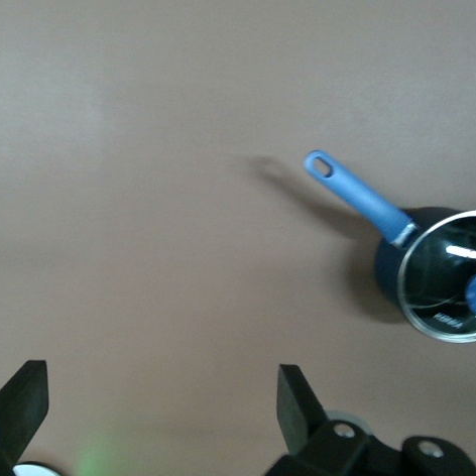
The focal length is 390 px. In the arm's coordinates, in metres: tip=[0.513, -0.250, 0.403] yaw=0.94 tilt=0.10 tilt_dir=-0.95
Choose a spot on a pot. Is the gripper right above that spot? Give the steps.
Pot: pixel (441, 258)
Spot straight below the gripper: (189, 229)
Offset right in the image: about 0.310 m
Offset up in the image: about -0.026 m
Image right, in the arm's axes = (cos(yaw), sin(yaw)) = (cos(0.94), sin(0.94)) = (0.590, 0.808)
Image up, in the arm's axes = (-sin(yaw), cos(yaw)) = (-0.808, 0.590)
Move = offset right * image right + offset up * image up = 0.310 * (0.590, 0.808) + (-0.026) * (-0.808, 0.590) = (0.204, 0.235) m
Target = tip + move = (0.513, -0.250) + (0.204, 0.235) = (0.717, -0.015) m
Length of the move = sqrt(0.204^2 + 0.235^2) = 0.311 m
Lined up (within 0.02 m)? 0.311 >= 0.02, so no
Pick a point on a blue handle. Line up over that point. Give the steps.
Blue handle: pixel (387, 218)
Spot straight below the gripper: (189, 229)
Offset right in the image: about 0.239 m
Offset up in the image: about 0.026 m
Image right, in the arm's axes = (cos(yaw), sin(yaw)) = (cos(0.94), sin(0.94)) = (0.590, 0.808)
Image up, in the arm's axes = (-sin(yaw), cos(yaw)) = (-0.808, 0.590)
Move = offset right * image right + offset up * image up = 0.239 * (0.590, 0.808) + 0.026 * (-0.808, 0.590) = (0.120, 0.208) m
Target = tip + move = (0.513, -0.250) + (0.120, 0.208) = (0.633, -0.042) m
Length of the move = sqrt(0.120^2 + 0.208^2) = 0.240 m
Lined up already (within 0.02 m)? 0.240 >= 0.02, so no
